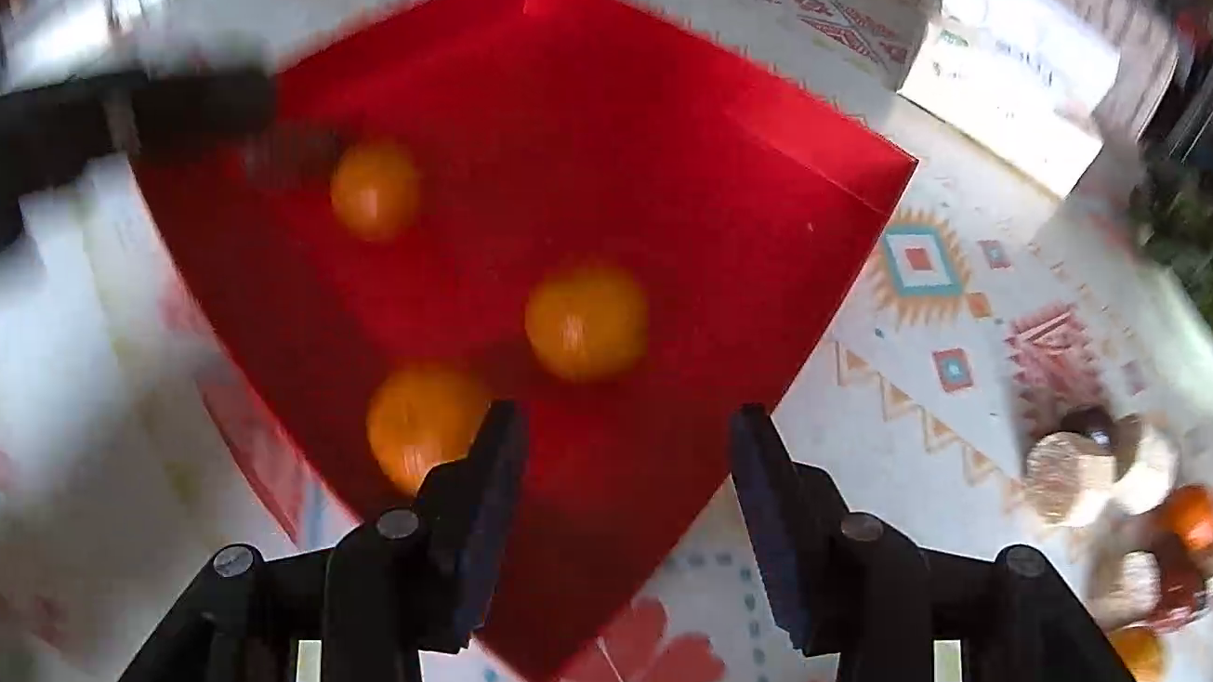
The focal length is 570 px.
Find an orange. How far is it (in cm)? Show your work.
Pixel: (588, 313)
Edge pixels: (527, 335), (647, 311)
Apparent span = √((647 − 527)² + (335 − 311)²) = 122 px
Real span ≈ 3.4 cm
Depth = focal length × real span ÷ apparent span = 570 × 3.4 ÷ 122 = 15.9 cm
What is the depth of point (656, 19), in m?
0.26
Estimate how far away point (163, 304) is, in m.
0.16
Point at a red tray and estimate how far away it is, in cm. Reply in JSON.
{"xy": [568, 124], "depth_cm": 24.4}
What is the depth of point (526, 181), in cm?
21.9
